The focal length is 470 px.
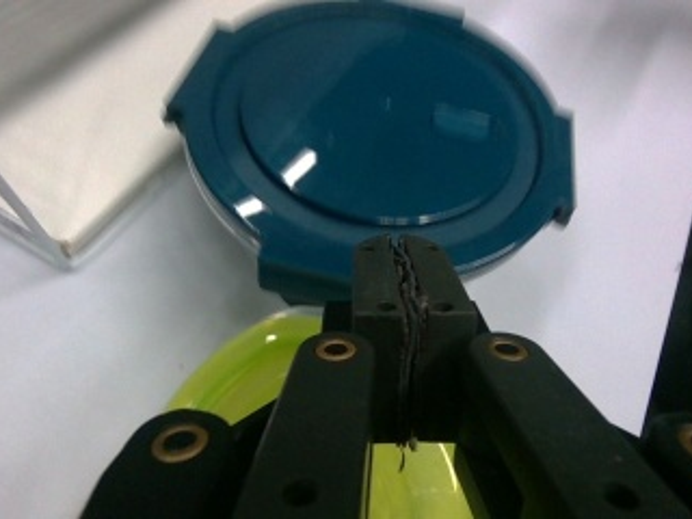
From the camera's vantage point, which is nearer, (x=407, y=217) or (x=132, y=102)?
(x=407, y=217)

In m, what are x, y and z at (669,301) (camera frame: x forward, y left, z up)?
(0.226, -0.158, -0.021)

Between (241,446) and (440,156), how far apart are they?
0.421 feet

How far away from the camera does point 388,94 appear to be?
178mm

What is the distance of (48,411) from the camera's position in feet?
0.577

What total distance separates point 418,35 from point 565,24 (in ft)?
0.647

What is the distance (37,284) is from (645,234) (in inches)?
11.57

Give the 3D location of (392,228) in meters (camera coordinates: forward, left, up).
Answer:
(0.151, -0.015, 0.010)

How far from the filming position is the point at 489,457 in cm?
7.0

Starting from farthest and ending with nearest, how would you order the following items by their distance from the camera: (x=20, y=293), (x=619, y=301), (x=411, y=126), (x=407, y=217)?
1. (x=619, y=301)
2. (x=20, y=293)
3. (x=411, y=126)
4. (x=407, y=217)

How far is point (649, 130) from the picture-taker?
28.5 cm

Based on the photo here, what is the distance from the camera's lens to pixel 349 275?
0.440 feet

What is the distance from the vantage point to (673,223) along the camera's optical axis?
0.250m

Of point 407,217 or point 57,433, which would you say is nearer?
point 407,217

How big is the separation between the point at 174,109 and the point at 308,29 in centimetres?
6.7

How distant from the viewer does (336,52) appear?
187mm

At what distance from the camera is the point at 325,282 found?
0.457 feet
